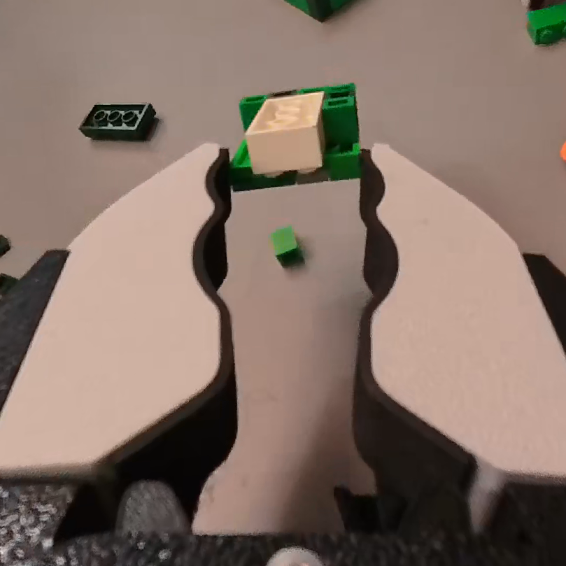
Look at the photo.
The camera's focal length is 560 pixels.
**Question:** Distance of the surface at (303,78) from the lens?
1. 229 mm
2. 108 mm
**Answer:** 1

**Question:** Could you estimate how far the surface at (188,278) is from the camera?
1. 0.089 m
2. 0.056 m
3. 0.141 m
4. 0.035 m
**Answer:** 1

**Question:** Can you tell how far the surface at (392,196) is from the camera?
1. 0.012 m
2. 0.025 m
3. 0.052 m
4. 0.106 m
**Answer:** 4

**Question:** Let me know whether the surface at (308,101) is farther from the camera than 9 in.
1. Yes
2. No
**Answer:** 2

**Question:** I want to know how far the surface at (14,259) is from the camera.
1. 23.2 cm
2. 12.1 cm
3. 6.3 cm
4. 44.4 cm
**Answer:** 1

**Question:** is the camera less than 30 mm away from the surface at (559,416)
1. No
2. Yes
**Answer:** 1

